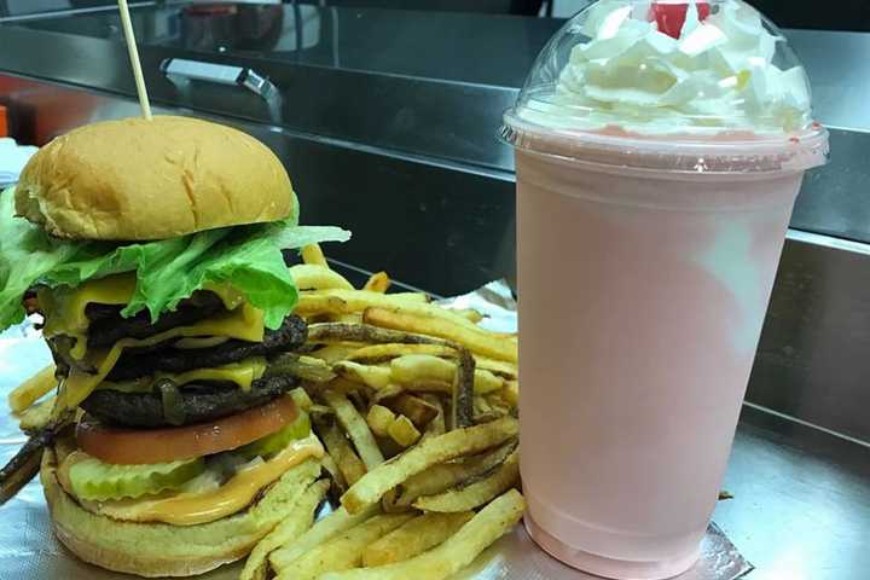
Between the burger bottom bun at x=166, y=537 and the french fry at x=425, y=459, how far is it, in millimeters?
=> 90mm
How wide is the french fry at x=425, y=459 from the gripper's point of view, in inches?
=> 0.3in
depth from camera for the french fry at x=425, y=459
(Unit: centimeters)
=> 43.6cm
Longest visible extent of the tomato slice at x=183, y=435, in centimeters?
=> 7.2cm
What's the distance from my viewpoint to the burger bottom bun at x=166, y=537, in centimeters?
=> 43.3cm
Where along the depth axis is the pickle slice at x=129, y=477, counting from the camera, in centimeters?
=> 43.1cm
